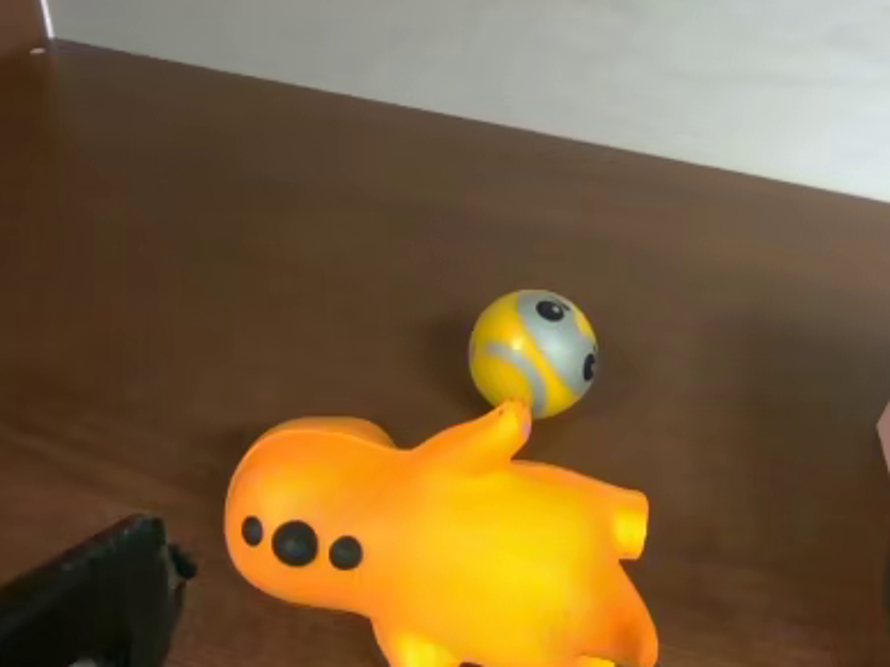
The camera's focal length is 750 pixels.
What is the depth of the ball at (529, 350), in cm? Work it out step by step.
True span ≈ 5.3 cm
Endpoints: (475, 333), (593, 370)
Apparent span = √((593 - 475)² + (370 - 333)²) = 124 px
Distance = focal length × true span / apparent span = 750 × 5.3 / 124 = 32.1 cm
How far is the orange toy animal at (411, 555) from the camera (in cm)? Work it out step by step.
True span ≈ 12.4 cm
Endpoints: (238, 569), (641, 538)
Apparent span = √((641 - 238)² + (569 - 538)²) = 404 px
Distance = focal length × true span / apparent span = 750 × 12.4 / 404 = 23.0 cm
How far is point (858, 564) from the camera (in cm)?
29.8
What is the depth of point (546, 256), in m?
0.460
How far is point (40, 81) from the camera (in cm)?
57.5
